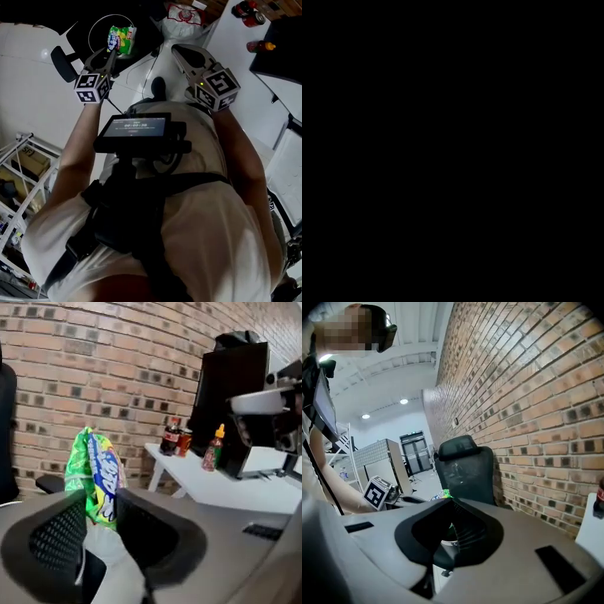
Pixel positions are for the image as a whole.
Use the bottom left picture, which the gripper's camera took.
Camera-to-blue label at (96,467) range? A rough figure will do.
4 inches
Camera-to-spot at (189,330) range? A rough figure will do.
23 inches
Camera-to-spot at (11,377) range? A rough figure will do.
12 inches
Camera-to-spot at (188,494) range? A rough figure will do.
18 inches
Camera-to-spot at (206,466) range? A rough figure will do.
24 inches
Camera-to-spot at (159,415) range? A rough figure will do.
27 inches
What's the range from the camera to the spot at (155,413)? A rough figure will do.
27 inches
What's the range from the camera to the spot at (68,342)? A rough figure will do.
15 inches
